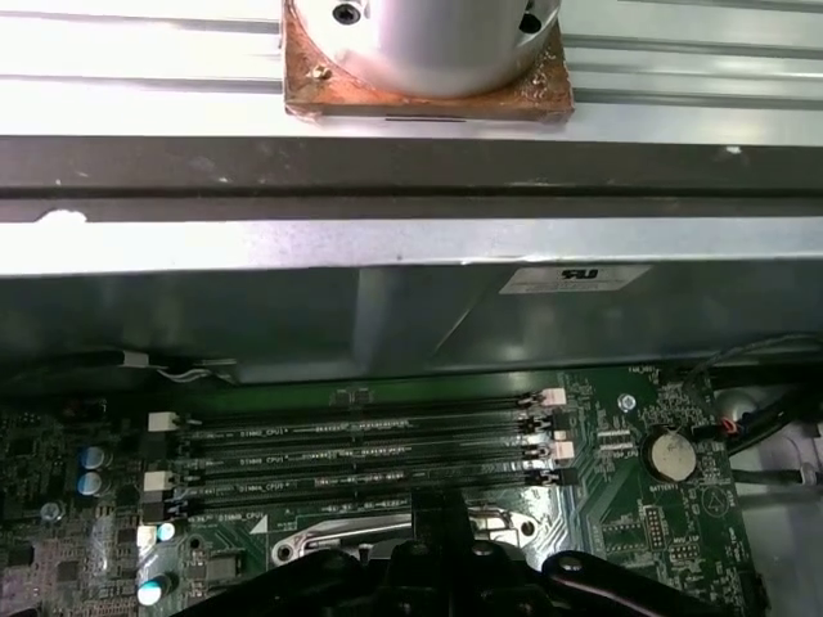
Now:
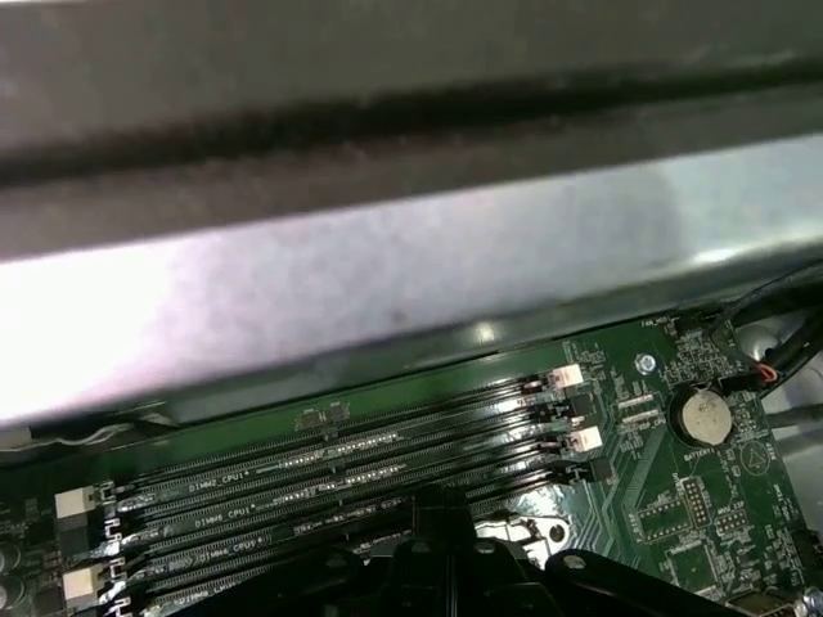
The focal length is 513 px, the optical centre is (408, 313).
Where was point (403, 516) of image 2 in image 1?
[403, 486]
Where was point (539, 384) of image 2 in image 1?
[530, 401]
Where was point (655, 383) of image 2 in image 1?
[633, 420]
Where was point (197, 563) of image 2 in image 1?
[237, 492]
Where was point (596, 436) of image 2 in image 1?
[570, 449]
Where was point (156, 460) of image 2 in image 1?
[220, 406]
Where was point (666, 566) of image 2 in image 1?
hidden
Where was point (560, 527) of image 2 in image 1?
[530, 524]
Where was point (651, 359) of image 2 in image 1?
[632, 399]
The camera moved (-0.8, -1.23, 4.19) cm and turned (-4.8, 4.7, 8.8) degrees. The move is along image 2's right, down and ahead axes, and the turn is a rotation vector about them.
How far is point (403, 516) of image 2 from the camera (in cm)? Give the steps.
In image 1: (403, 486)
Lens distortion: small
Corrected for the turn = (403, 486) rotated by (4.8, -4.7, -8.8) degrees = (384, 442)
Disparity in y = 442 - 516 = -74 px
Pixels from centre = 442 - 313 = 129 px
Depth = (focal length · move down - pixels from centre · move ahead) / disparity = (513 · (-1.23) - 129 · 4.19) / (-74) = (-630.99 - 540.51) / (-74) = -1171.5 / (-74) = 15.8 cm
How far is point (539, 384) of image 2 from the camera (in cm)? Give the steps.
In image 1: (530, 401)
Lens distortion: small
Corrected for the turn = (530, 401) rotated by (4.8, -4.7, -8.8) degrees = (494, 340)
Disparity in x = 494 - 539 = -45 px
Pixels from centre = 494 - 408 = 86 px
Depth = (focal length · move right - pixels from centre · move ahead) / disparity = (513 · (-0.8) - 86 · 4.19) / (-45) = (-410.4 - 360.34) / (-45) = -770.74 / (-45) = 17.1 cm
